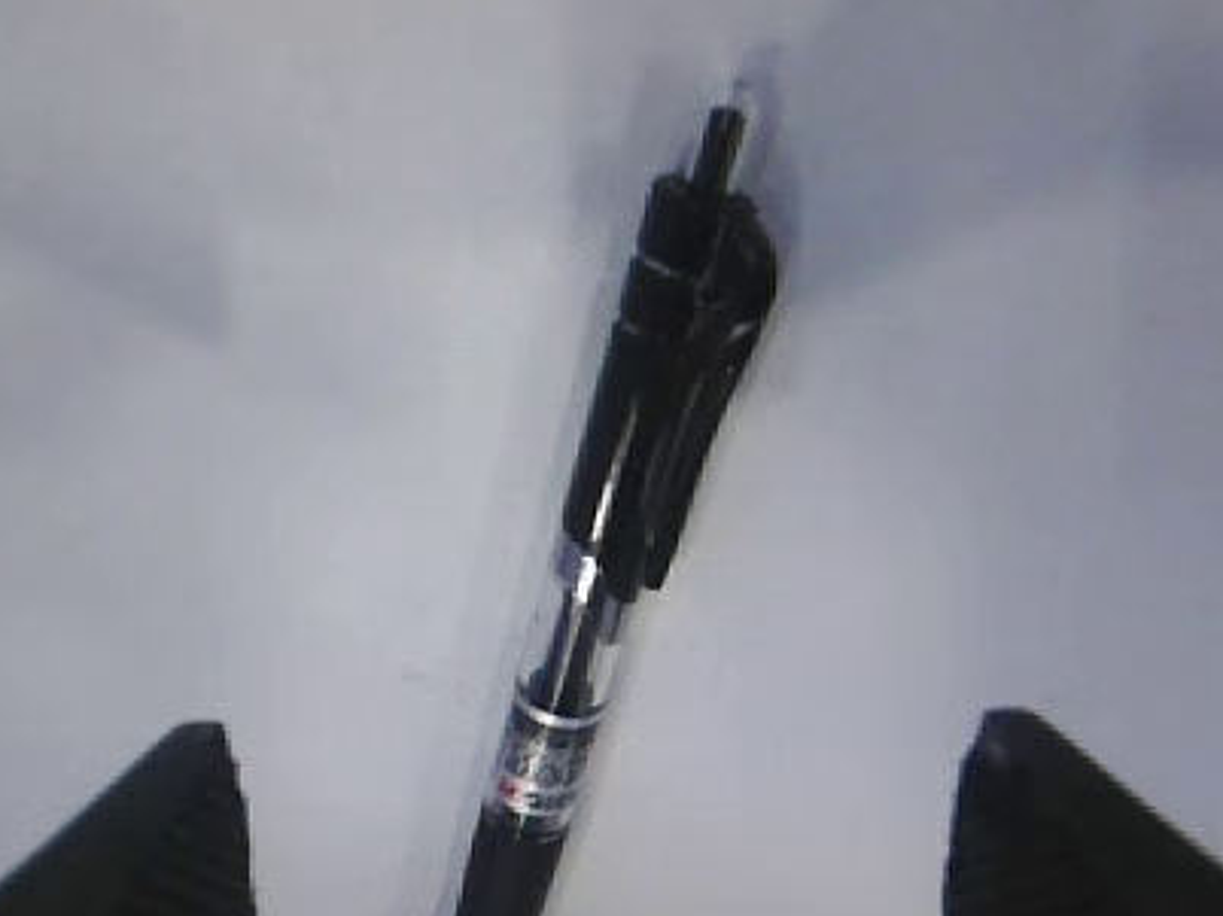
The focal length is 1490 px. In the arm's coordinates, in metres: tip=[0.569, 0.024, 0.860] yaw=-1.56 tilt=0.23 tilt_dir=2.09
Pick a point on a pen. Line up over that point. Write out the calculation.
Pen: pixel (701, 278)
Spot straight below the gripper: (673, 430)
Gap right in the image ≈ 0.002 m
Gap up in the image ≈ 0.018 m
Image right, in the arm's axes = (cos(yaw), sin(yaw)) = (cos(-1.56), sin(-1.56)) = (0.011, -1.000)
Image up, in the arm's axes = (-sin(yaw), cos(yaw)) = (1.000, 0.011)
Move = gap right · image right + gap up · image up = 0.002 · (0.011, -1.000) + 0.018 · (1.000, 0.011) = (0.018, -0.002) m
New position = tip + move = (0.569, 0.024) + (0.018, -0.002) = (0.587, 0.022) m
Distance to move = √(0.018² + (-0.002)²) = 0.018 m
Lined up to begin with (within 0.02 m)? 0.018 < 0.02, so yes
